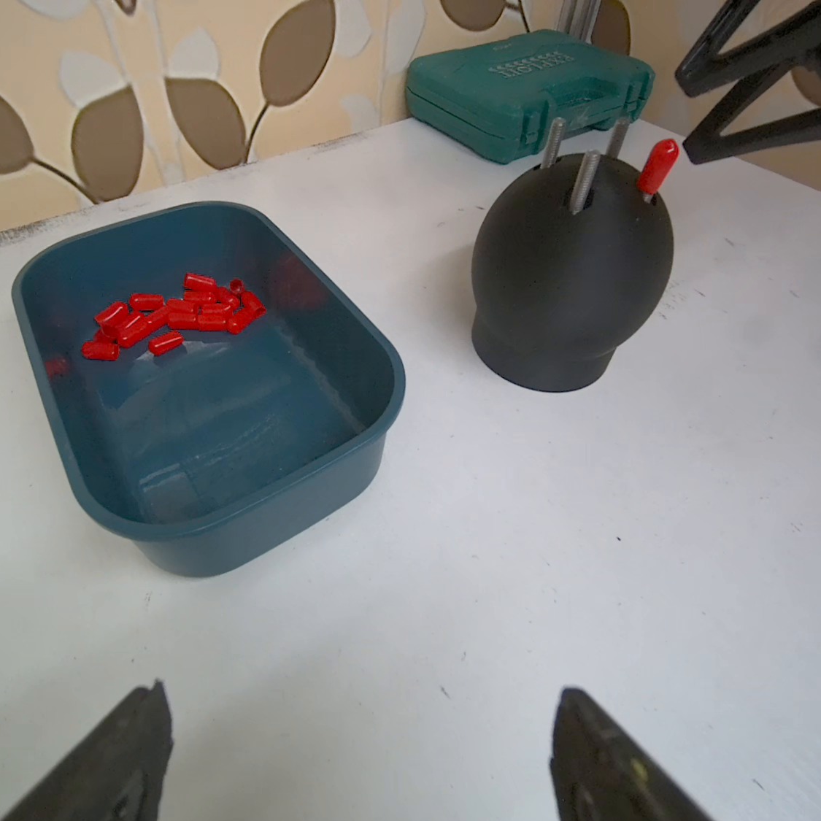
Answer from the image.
Q1. You're trying to reach the blue tray at <217, 442>. Move left or right?
a) right
b) left
A1. b

Q2. Along the tool's pointing axis, how far past the tip is the blue tray at <217, 442>?
a) 418 millimeters
b) 102 millimeters
c) 206 millimeters
A2. c

